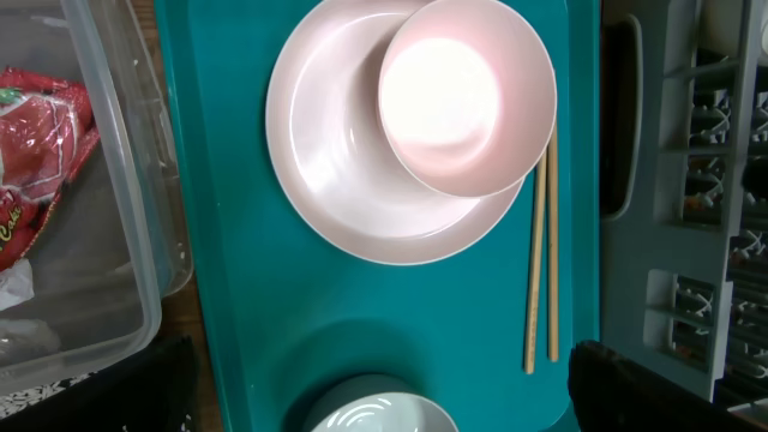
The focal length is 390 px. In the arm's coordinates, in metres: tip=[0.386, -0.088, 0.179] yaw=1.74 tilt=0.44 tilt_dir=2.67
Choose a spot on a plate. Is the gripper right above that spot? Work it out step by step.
Plate: pixel (388, 220)
Spot straight below the gripper: (312, 238)
Error right in the picture ≈ 0.052 m
Error up in the picture ≈ 0.011 m
Picture right, in the arm's axes = (cos(yaw), sin(yaw)) = (cos(1.74), sin(1.74)) = (-0.168, 0.986)
Picture up, in the arm's axes = (-sin(yaw), cos(yaw)) = (-0.986, -0.168)
Move = error right * picture right + error up * picture up = 0.052 * (-0.168, 0.986) + 0.011 * (-0.986, -0.168) = (-0.020, 0.049) m
Goal = tip + move = (0.386, -0.088) + (-0.020, 0.049) = (0.366, -0.039) m
Length of the move = sqrt((-0.020)^2 + 0.049^2) = 0.053 m
Lined up (within 0.02 m)? 0.053 >= 0.02, so no
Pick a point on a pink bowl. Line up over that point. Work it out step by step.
Pink bowl: pixel (468, 91)
Spot straight below the gripper: (312, 238)
Error right in the picture ≈ 0.110 m
Error up in the picture ≈ 0.104 m
Picture right, in the arm's axes = (cos(yaw), sin(yaw)) = (cos(1.74), sin(1.74)) = (-0.168, 0.986)
Picture up, in the arm's axes = (-sin(yaw), cos(yaw)) = (-0.986, -0.168)
Move = error right * picture right + error up * picture up = 0.110 * (-0.168, 0.986) + 0.104 * (-0.986, -0.168) = (-0.121, 0.091) m
Goal = tip + move = (0.386, -0.088) + (-0.121, 0.091) = (0.265, 0.003) m
Length of the move = sqrt((-0.121)^2 + 0.091^2) = 0.151 m
Already lined up (within 0.02 m)? 0.151 >= 0.02, so no
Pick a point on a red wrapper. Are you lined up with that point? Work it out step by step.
Red wrapper: pixel (49, 133)
Spot straight below the gripper: (312, 238)
Error right in the picture ≈ -0.140 m
Error up in the picture ≈ 0.065 m
Picture right, in the arm's axes = (cos(yaw), sin(yaw)) = (cos(1.74), sin(1.74)) = (-0.168, 0.986)
Picture up, in the arm's axes = (-sin(yaw), cos(yaw)) = (-0.986, -0.168)
Move = error right * picture right + error up * picture up = -0.140 * (-0.168, 0.986) + 0.065 * (-0.986, -0.168) = (-0.041, -0.149) m
Goal = tip + move = (0.386, -0.088) + (-0.041, -0.149) = (0.345, -0.237) m
Length of the move = sqrt((-0.041)^2 + (-0.149)^2) = 0.155 m
Lined up (within 0.02 m)? 0.155 >= 0.02, so no
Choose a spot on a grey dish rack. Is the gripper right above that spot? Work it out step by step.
Grey dish rack: pixel (684, 265)
Spot straight below the gripper: (312, 238)
Error right in the picture ≈ 0.253 m
Error up in the picture ≈ -0.019 m
Picture right, in the arm's axes = (cos(yaw), sin(yaw)) = (cos(1.74), sin(1.74)) = (-0.168, 0.986)
Picture up, in the arm's axes = (-sin(yaw), cos(yaw)) = (-0.986, -0.168)
Move = error right * picture right + error up * picture up = 0.253 * (-0.168, 0.986) + (-0.019) * (-0.986, -0.168) = (-0.024, 0.253) m
Goal = tip + move = (0.386, -0.088) + (-0.024, 0.253) = (0.362, 0.165) m
Length of the move = sqrt((-0.024)^2 + 0.253^2) = 0.254 m
Lined up (within 0.02 m)? 0.254 >= 0.02, so no
